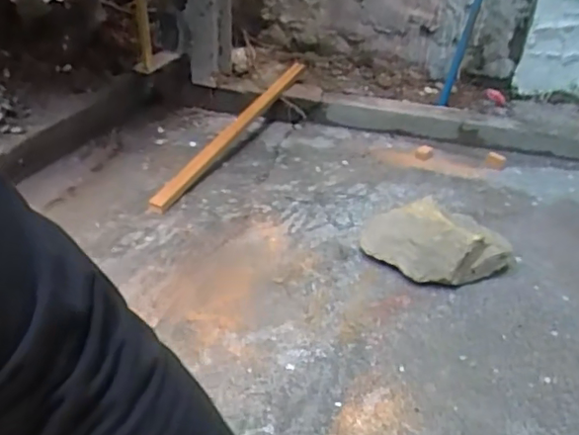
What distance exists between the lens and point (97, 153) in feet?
4.232

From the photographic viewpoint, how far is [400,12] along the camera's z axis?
149.5 centimetres

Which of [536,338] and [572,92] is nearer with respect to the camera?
[536,338]

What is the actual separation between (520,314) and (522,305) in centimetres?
2.3

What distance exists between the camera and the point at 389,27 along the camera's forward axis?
59.88 inches

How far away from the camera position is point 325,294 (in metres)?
0.868

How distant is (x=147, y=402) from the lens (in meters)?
0.258

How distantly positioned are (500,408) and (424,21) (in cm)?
107.7

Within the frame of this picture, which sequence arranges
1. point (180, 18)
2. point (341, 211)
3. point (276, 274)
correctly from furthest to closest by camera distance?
point (180, 18) → point (341, 211) → point (276, 274)

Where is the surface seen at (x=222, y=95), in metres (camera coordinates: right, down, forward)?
(-0.169, -0.310, 1.468)

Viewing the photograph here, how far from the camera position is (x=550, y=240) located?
1016 mm

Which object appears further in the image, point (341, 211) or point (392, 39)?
point (392, 39)

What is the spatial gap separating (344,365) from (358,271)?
0.205 m

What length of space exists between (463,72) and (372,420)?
110.5 centimetres

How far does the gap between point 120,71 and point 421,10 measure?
810 mm

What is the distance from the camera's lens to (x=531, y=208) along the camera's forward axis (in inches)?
44.29

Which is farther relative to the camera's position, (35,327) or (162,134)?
(162,134)

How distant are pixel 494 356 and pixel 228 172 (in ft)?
2.159

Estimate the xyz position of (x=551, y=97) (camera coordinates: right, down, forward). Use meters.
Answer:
(0.652, -0.298, 1.438)

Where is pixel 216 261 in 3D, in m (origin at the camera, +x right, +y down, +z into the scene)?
(-0.117, 0.071, 0.930)

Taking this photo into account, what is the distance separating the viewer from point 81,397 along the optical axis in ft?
0.794

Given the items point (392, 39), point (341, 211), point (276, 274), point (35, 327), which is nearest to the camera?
point (35, 327)

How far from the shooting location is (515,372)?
75.0 cm
